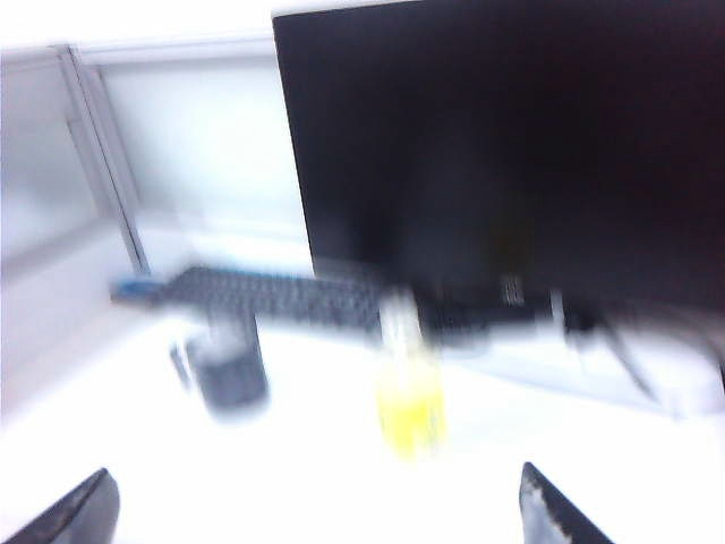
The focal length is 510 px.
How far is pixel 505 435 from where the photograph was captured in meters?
0.504

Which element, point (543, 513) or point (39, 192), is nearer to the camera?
point (543, 513)

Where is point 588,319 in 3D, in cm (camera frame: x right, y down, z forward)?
(26.1, 5.8, 61.6)

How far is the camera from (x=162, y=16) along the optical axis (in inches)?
29.32

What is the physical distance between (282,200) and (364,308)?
25.1cm

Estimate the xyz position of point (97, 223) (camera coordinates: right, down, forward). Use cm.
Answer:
(-45.9, -7.9, 87.7)

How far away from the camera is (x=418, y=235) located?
1.999 feet

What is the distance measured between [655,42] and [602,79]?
45 millimetres

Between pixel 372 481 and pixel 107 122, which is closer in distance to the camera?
pixel 372 481

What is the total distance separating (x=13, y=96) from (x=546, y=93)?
0.713 meters

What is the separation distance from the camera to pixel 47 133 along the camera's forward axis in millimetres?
784

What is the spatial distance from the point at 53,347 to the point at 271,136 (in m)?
0.456

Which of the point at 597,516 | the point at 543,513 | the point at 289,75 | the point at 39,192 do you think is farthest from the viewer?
the point at 39,192

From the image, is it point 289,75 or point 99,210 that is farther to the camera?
point 99,210

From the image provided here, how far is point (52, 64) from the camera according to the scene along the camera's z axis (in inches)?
30.50

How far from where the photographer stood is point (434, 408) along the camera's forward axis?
462 mm

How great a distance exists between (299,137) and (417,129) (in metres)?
0.157

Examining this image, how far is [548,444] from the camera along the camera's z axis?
488 mm

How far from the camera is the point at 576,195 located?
1.615ft

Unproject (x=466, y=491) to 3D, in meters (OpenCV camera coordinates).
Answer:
(0.085, 0.194, 0.454)

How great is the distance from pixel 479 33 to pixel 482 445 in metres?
0.381

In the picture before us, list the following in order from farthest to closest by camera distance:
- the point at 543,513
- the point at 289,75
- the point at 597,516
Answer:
1. the point at 289,75
2. the point at 597,516
3. the point at 543,513

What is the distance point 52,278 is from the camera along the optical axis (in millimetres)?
817
